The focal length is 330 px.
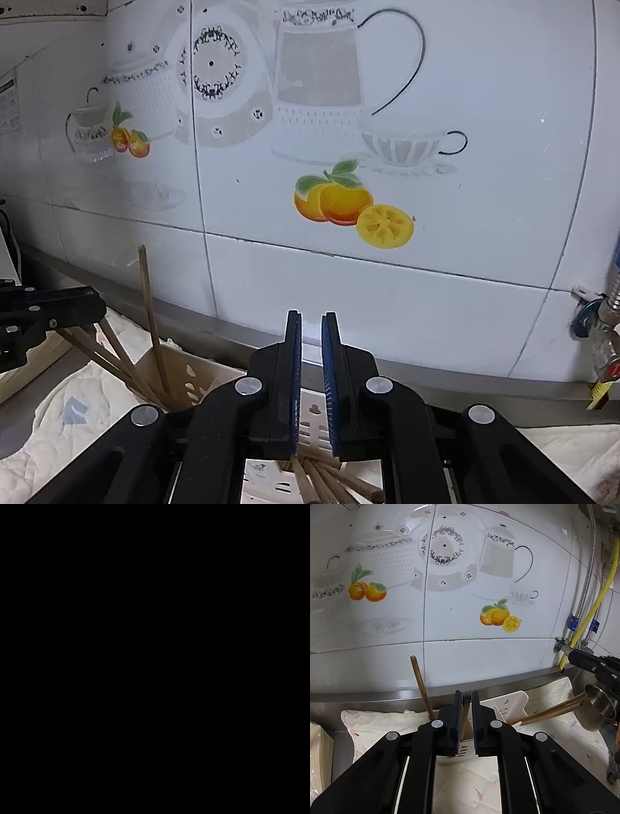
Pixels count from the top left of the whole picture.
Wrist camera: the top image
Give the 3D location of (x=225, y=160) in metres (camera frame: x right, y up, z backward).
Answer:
(-0.075, 0.080, -0.280)

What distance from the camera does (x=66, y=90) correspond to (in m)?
0.306

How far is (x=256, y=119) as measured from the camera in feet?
0.831

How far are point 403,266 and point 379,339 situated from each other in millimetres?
84

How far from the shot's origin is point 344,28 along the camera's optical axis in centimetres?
19.9

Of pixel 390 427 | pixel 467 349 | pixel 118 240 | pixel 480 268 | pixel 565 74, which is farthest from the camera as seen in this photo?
pixel 118 240

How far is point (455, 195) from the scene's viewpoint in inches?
9.03

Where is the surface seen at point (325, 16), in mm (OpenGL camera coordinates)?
(11, 170, -198)

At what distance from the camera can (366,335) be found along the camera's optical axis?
1.035ft

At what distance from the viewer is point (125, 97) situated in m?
0.283

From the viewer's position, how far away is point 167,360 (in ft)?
0.948

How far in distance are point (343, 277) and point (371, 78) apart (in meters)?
0.168

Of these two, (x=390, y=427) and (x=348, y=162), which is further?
(x=348, y=162)

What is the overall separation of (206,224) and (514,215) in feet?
0.907

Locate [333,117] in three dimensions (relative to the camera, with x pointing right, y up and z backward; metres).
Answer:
(0.018, 0.100, -0.233)

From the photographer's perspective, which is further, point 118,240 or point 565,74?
point 118,240

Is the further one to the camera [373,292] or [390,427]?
[373,292]

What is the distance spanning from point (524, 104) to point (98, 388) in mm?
560

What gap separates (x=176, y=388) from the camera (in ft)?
0.988

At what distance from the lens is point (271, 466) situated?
0.213 metres

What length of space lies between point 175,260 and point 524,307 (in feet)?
1.183

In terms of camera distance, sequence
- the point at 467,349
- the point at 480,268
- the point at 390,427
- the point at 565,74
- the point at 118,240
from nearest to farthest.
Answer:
1. the point at 390,427
2. the point at 565,74
3. the point at 480,268
4. the point at 467,349
5. the point at 118,240

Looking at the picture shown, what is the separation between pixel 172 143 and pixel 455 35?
0.261m
